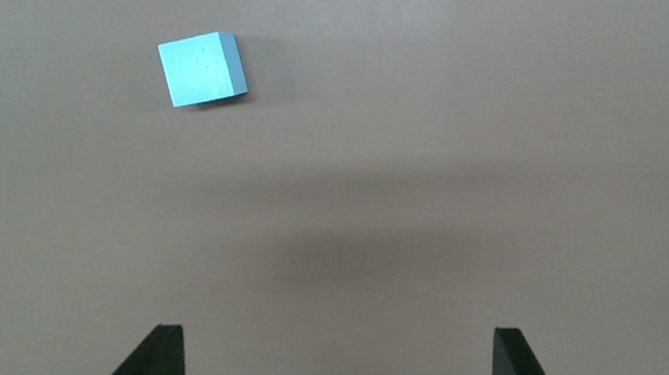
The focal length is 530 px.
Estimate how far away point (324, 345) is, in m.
0.586
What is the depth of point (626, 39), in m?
0.535
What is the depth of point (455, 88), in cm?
54.3
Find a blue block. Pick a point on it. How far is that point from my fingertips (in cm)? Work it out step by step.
Where the fingertips would meet: at (341, 338), depth ~ 16.4 cm
Blue block: at (202, 67), depth ~ 48.9 cm
Forward = object depth - fingertip depth = 48.9 - 16.4 = 32.5 cm
Right of the fingertips ~ -15.0 cm
Down from the fingertips ~ -13.0 cm
Straight-line distance = sqrt(forward**2 + right**2 + down**2) = sqrt(32.5**2 + (-15.0)**2 + (-13.0)**2) = 38.1 cm
